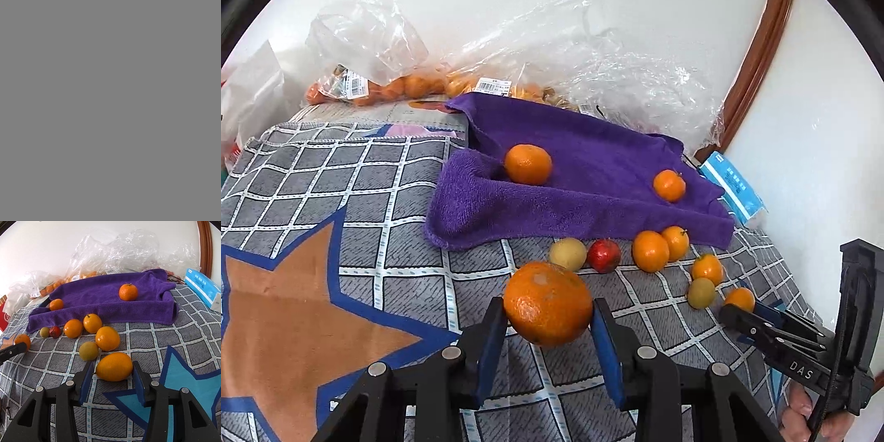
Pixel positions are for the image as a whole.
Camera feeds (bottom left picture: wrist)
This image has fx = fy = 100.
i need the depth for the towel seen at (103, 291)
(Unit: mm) It's roughly 285 mm from the lens.
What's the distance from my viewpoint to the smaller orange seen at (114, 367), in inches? Somewhere near 3.9 in.
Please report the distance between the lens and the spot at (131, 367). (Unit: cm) 10.3 cm or so.
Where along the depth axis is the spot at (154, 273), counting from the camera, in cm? 28.3 cm.
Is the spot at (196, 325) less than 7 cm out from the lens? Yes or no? no
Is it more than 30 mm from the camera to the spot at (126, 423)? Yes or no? yes
